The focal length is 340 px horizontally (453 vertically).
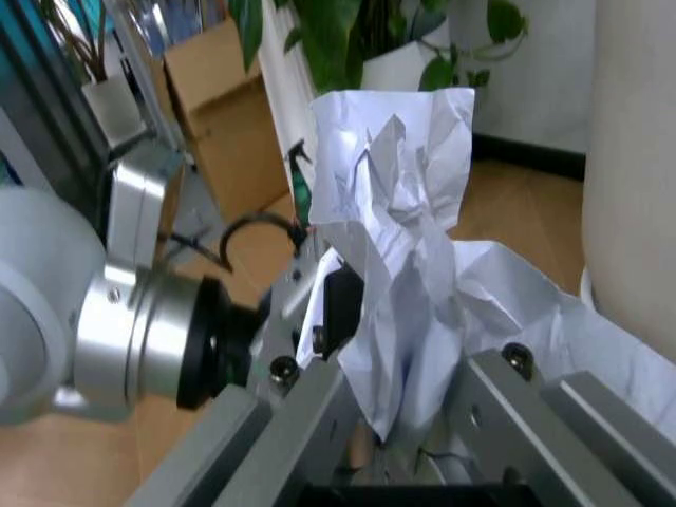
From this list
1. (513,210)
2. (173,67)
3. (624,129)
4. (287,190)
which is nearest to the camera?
(624,129)

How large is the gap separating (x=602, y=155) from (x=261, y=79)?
44.36 inches

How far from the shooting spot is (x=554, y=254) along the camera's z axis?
822mm

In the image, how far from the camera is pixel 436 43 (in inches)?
31.58

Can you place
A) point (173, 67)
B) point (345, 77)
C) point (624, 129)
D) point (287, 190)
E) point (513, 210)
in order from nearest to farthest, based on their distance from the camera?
1. point (624, 129)
2. point (345, 77)
3. point (513, 210)
4. point (173, 67)
5. point (287, 190)

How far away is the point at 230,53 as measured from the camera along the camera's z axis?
1230 millimetres

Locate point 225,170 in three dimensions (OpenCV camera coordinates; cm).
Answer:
(-44.5, -25.3, 136.0)

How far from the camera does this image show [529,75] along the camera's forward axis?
980mm

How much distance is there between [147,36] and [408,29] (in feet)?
4.523

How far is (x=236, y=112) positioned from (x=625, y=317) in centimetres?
125.4

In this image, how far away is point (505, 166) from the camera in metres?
1.141

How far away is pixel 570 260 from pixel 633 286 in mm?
406

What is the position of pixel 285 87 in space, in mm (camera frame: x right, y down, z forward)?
(-179, -442, 1196)

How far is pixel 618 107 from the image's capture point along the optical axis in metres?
0.395

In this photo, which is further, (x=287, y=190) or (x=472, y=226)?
(x=287, y=190)

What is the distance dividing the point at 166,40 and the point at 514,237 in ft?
5.318

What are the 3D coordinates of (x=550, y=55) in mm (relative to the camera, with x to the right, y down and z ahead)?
(576, -402, 911)

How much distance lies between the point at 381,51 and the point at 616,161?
538 millimetres

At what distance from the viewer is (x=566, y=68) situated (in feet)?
2.927

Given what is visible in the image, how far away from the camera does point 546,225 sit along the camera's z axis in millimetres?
896

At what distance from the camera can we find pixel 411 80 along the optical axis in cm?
79.5

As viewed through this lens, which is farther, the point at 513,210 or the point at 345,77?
the point at 513,210
